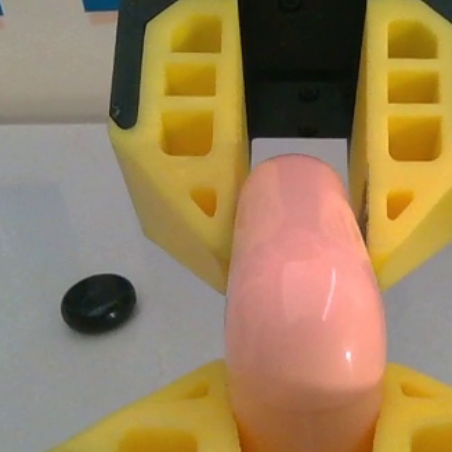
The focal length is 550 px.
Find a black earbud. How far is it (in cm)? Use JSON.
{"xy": [97, 304], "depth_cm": 35.7}
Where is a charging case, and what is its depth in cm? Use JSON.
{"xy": [307, 322], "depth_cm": 6.5}
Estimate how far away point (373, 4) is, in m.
0.120
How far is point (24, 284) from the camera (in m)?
0.411
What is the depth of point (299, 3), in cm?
14.3
